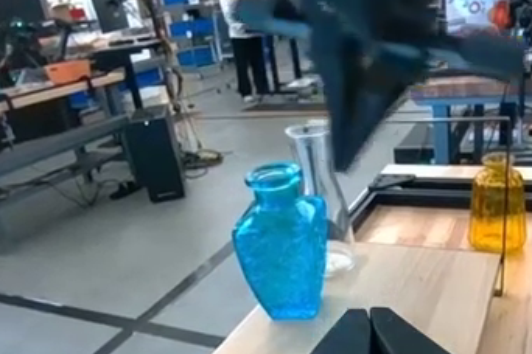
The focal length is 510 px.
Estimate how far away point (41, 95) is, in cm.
302.8
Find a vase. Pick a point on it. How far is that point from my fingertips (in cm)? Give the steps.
Where the fingertips would meet: pixel (373, 332), depth: about 11.0 cm
Vase: pixel (280, 230), depth: about 39.8 cm
Ahead = object depth - fingertip depth = 39.8 - 11.0 = 28.8 cm
Right of the fingertips: about -4.6 cm
Down from the fingertips: about -3.0 cm
Distance = sqrt(ahead^2 + right^2 + down^2) = sqrt(28.8^2 + (-4.6)^2 + (-3.0)^2) = 29.3 cm
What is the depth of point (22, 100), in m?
2.94
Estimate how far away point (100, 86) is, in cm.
336.0
